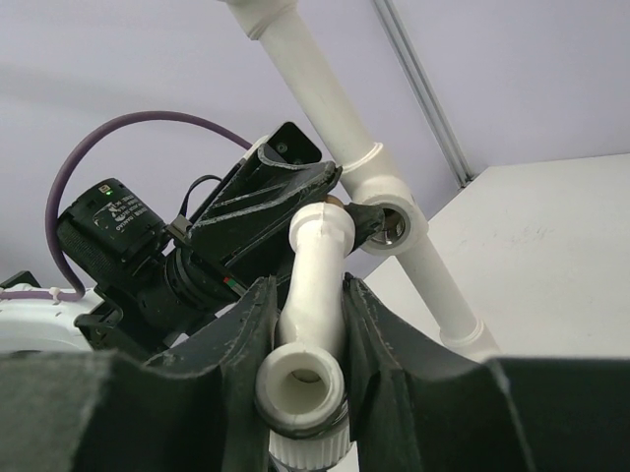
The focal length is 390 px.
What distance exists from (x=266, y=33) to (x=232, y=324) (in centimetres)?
17.1

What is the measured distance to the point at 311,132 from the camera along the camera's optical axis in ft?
2.604

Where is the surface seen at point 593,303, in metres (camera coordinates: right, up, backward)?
(0.324, -0.073, -0.444)

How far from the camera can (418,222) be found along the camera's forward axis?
0.705 feet

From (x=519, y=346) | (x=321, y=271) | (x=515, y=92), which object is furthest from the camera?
(x=515, y=92)

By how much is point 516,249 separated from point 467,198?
0.262 meters

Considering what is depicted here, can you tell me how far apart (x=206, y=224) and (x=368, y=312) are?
111 millimetres

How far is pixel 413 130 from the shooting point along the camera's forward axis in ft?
3.039

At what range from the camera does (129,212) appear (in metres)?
0.260

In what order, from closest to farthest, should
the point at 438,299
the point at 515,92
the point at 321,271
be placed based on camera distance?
the point at 321,271
the point at 438,299
the point at 515,92

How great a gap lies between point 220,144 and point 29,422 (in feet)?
2.386

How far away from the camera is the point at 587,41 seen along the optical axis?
60.0 centimetres

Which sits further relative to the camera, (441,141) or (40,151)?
(441,141)

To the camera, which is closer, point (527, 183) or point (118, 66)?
point (118, 66)

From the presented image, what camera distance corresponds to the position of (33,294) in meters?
0.359

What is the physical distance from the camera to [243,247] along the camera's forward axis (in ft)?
0.620

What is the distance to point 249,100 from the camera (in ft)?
2.407

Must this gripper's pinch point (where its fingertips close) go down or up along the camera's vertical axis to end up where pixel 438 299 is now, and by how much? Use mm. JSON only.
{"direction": "down", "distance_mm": 23}

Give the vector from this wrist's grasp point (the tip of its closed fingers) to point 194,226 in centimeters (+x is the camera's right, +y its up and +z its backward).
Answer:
(-6.0, 2.5, -4.3)

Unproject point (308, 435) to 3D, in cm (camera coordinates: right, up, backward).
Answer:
(-0.2, -4.6, -9.0)

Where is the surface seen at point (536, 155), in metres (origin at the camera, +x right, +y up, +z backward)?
(0.461, 0.178, -0.794)

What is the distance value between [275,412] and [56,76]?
71.1 cm

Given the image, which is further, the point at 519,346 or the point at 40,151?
the point at 40,151

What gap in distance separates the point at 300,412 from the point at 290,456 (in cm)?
1.7

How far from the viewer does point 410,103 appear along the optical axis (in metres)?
0.914

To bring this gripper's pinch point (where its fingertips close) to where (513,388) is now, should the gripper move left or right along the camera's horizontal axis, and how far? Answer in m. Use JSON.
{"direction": "right", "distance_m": 0.018}

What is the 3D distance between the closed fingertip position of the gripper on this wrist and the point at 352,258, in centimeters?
69.0
